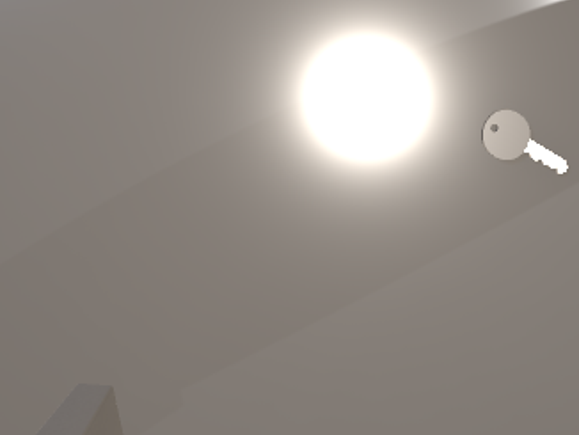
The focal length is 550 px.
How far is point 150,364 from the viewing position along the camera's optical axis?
0.292 m

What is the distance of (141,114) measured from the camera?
10.22 inches

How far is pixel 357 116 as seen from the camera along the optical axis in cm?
25.5

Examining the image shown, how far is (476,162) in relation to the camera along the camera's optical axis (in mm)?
257

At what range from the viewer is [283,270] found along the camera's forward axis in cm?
27.5

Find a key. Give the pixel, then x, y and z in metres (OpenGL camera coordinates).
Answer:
(515, 139), at (0.109, 0.040, -0.250)

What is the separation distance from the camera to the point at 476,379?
28.5cm

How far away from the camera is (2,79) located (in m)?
0.257

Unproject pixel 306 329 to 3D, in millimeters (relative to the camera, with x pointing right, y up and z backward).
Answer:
(9, -58, -282)

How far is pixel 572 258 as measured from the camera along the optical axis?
0.266m

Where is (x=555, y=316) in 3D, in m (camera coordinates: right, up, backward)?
(0.146, -0.053, -0.274)
